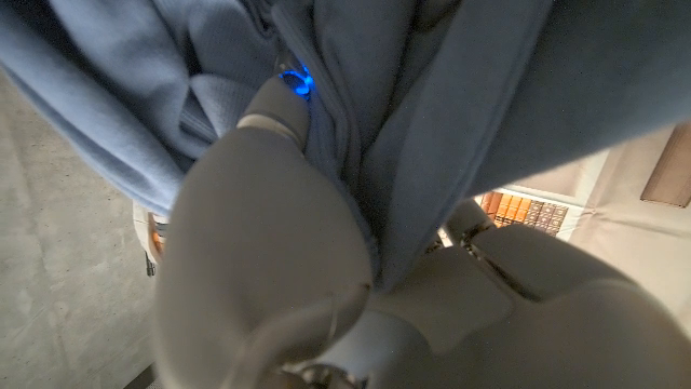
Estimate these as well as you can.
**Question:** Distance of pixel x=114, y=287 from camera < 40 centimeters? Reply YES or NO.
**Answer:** NO

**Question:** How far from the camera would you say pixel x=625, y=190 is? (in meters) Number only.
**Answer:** 0.402

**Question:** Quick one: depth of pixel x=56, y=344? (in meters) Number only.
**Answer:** 0.798

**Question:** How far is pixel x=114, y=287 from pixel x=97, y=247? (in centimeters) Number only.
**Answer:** 18.3

